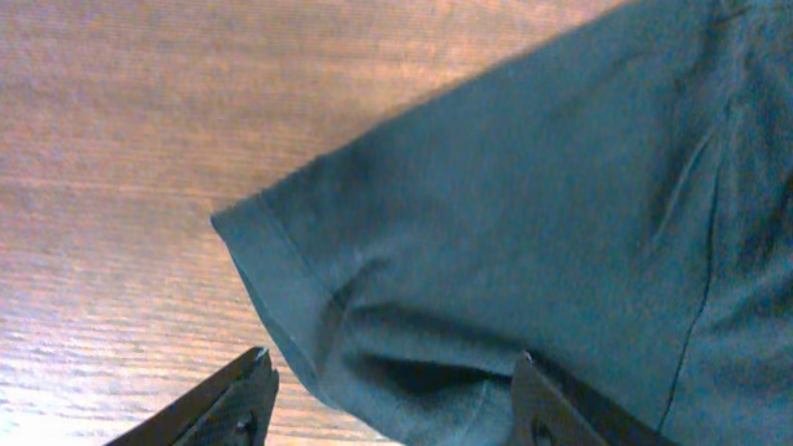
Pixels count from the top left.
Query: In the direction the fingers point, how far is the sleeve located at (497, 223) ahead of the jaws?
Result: About 77 mm.
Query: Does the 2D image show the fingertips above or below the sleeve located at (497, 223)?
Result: Below.
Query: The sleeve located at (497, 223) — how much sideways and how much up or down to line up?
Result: 42 mm to the right and 3 mm up.
